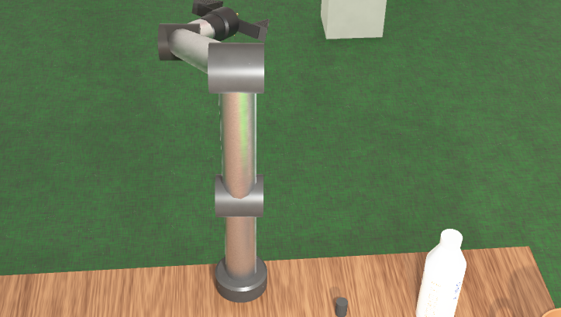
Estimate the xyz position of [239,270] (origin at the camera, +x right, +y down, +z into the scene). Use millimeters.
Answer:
(-62, 171, 1269)

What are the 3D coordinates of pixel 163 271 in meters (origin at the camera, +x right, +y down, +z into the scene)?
(-0.189, 0.183, 1.343)

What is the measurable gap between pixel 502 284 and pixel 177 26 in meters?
0.68

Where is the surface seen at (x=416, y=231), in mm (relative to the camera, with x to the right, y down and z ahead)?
(433, 233, 2650)

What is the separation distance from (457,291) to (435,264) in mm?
63

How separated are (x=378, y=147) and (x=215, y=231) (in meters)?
0.70

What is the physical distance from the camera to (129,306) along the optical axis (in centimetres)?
128.8

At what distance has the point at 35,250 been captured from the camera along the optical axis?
2559mm

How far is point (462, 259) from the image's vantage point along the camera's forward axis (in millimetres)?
1189

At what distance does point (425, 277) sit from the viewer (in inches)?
47.99

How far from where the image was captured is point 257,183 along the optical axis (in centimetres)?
117.4

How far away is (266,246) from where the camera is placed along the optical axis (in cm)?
259.1

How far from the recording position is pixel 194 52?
117.7 centimetres

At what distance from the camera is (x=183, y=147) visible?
2.94 meters

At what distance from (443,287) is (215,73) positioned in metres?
0.47

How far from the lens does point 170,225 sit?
104.41 inches

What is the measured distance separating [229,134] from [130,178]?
1.79 metres
